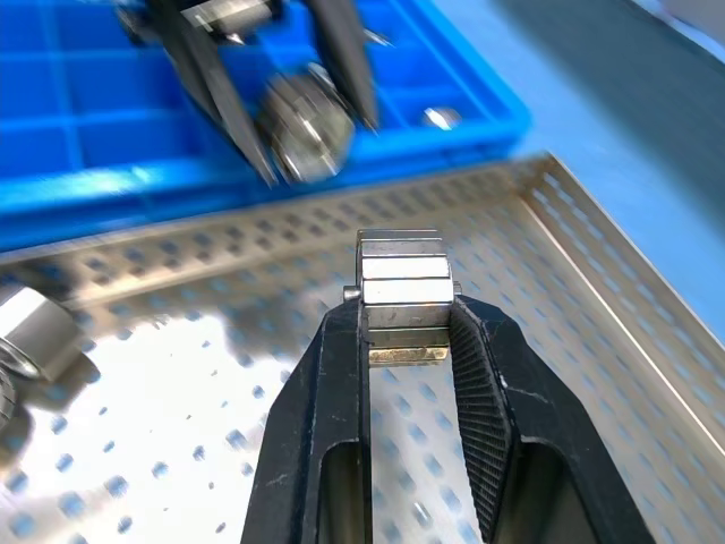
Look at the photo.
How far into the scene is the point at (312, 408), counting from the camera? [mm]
64 mm
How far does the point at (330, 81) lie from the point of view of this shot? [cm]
15.6 cm
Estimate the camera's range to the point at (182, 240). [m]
0.193 m
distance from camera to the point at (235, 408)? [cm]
18.6 cm
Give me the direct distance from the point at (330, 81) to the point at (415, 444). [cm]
15.1 cm
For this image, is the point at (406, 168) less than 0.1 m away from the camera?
no
